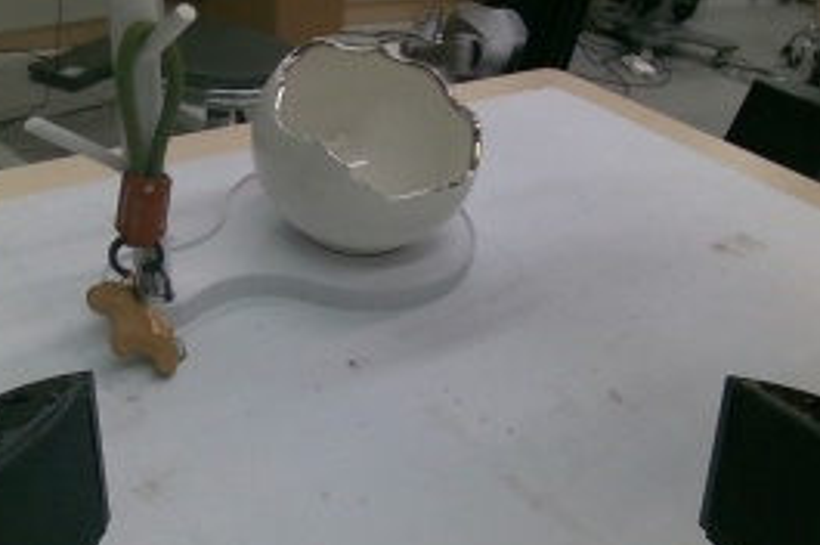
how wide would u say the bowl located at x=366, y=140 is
About 0.131 m.

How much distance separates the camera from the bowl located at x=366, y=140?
About 0.444 m.

